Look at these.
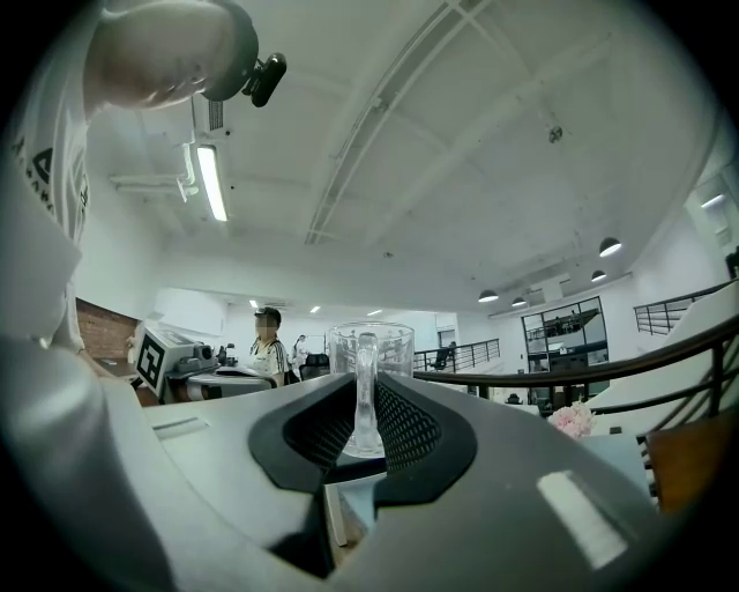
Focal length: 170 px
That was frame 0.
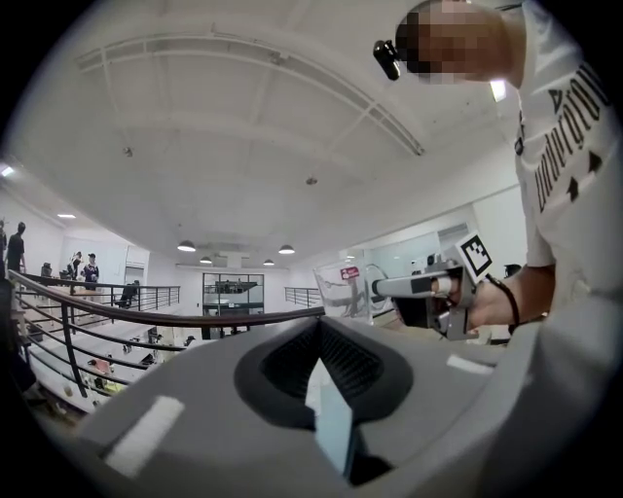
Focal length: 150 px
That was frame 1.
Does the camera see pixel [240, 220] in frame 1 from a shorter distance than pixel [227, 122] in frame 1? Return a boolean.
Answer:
False
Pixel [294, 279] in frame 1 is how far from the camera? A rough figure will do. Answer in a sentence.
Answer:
The scene depth at pixel [294, 279] in frame 1 is 6.3m.
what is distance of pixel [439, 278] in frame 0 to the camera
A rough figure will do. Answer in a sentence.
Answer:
The z-distance from the camera to pixel [439, 278] in frame 0 is 4.8m.
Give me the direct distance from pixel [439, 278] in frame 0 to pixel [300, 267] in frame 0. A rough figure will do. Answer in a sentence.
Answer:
Measured point to point, pixel [439, 278] in frame 0 and pixel [300, 267] in frame 0 are 3.7m apart.
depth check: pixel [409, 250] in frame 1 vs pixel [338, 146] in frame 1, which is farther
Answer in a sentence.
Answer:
Looking at pixel [409, 250] in frame 1 and pixel [338, 146] in frame 1, the one further back is pixel [409, 250] in frame 1.
